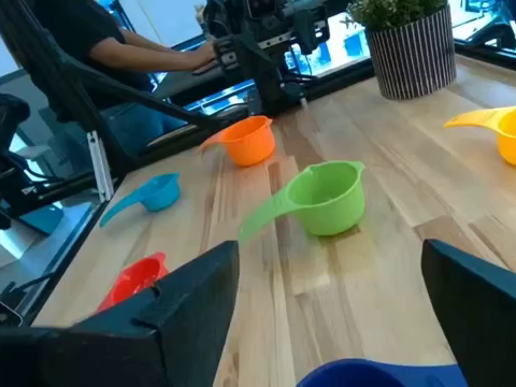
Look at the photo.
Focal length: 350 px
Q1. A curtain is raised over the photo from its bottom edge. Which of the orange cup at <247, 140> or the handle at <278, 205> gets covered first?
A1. the handle

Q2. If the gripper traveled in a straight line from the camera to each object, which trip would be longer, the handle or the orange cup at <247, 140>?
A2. the orange cup

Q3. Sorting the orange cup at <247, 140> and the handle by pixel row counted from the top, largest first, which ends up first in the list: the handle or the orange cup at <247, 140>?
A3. the handle

